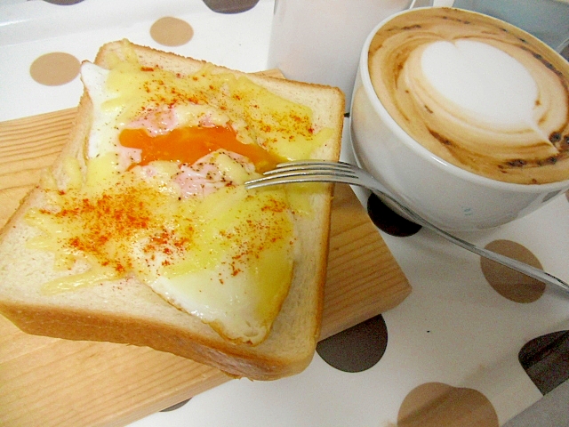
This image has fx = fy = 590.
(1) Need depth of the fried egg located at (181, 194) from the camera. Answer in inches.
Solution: It's roughly 7.7 in from the lens.
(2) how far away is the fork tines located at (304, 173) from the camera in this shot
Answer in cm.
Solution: It's roughly 20.3 cm from the lens.
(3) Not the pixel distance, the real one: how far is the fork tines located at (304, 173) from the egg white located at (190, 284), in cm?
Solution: Roughly 5.4 cm.
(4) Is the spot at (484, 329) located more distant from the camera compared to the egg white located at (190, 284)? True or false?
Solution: true
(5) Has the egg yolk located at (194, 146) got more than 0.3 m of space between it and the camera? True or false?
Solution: false
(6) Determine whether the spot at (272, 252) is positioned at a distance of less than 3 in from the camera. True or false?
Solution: false
